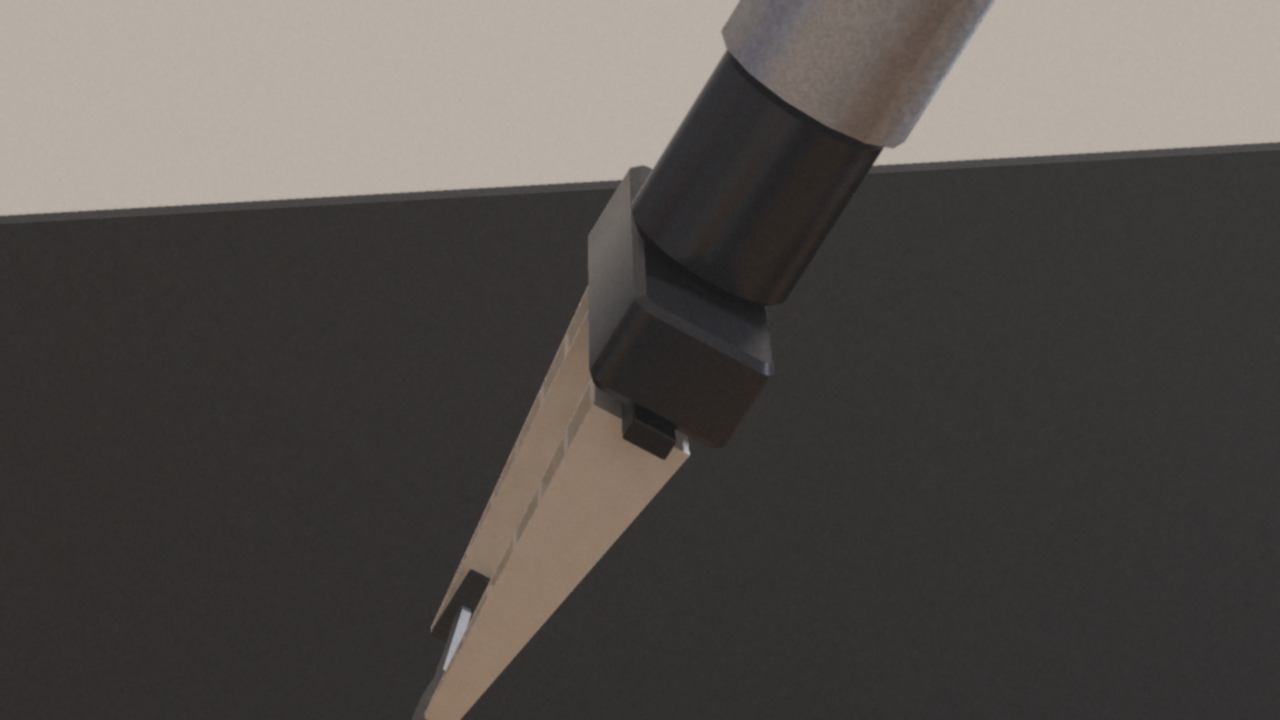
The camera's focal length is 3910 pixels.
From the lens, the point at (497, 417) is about 1.43 m away.
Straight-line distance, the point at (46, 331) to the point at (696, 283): 0.49 m.
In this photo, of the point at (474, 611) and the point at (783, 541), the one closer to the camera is the point at (474, 611).
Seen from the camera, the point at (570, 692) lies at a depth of 1.45 m.
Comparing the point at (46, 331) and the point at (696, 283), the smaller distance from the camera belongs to the point at (696, 283).
